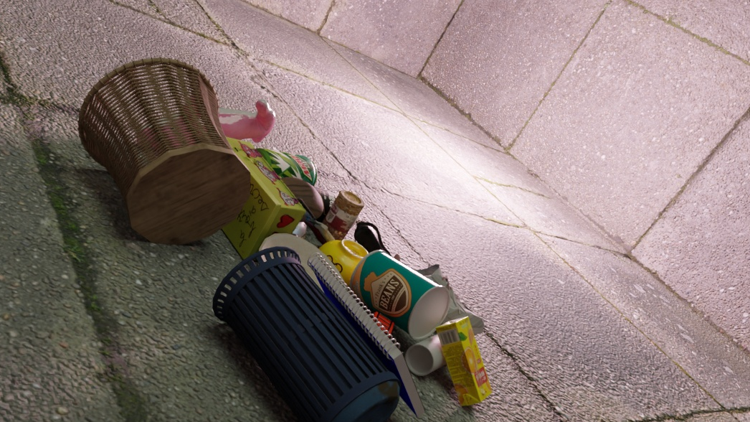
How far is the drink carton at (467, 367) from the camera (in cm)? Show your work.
Edge pixels: (451, 320), (477, 403)
Physical span ≈ 14.2 cm
Span in the image = √((477 − 451)² + (403 − 320)²) = 87 px
Focal length ≈ 660 px
Depth = focal length × physical span ÷ span in the image = 660 × 14.2 ÷ 87 = 107.7 cm
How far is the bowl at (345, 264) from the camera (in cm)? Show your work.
Edge pixels: (319, 246), (349, 284)
Physical span ≈ 8.7 cm
Span in the image = √((349 − 319)² + (284 − 246)²) = 48 px
Depth = focal length × physical span ÷ span in the image = 660 × 8.7 ÷ 48 = 119.6 cm
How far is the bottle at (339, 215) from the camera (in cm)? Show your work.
Edge pixels: (356, 195), (329, 232)
Physical span ≈ 9.1 cm
Span in the image = √((356 − 329)² + (232 − 195)²) = 46 px
Depth = focal length × physical span ÷ span in the image = 660 × 9.1 ÷ 46 = 130.6 cm
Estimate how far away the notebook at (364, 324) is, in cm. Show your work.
Edge pixels: (310, 255), (423, 408)
Physical span ≈ 26.2 cm
Span in the image = √((423 − 310)² + (408 − 255)²) = 190 px
Depth = focal length × physical span ÷ span in the image = 660 × 26.2 ÷ 190 = 91.0 cm
